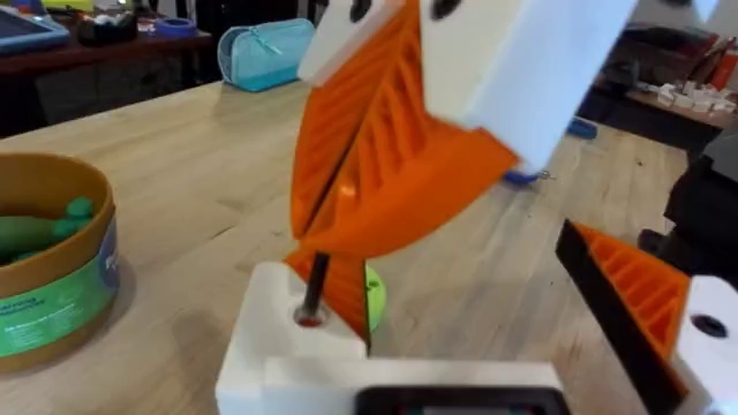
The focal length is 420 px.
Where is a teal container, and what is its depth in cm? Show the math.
Position in the image: (263, 52)
Endpoints: (263, 24), (272, 86)
Size in the image = sqrt((272 - 263)^2 + (86 - 24)^2) = 63 px
True size ≈ 10.5 cm
Depth = focal length * true size / size in the image = 420 * 10.5 / 63 = 70.0 cm
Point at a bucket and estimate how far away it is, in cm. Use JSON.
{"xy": [52, 283], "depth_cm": 24.8}
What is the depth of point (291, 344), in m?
0.12
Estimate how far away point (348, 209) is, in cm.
13.1
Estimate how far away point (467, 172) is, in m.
0.12
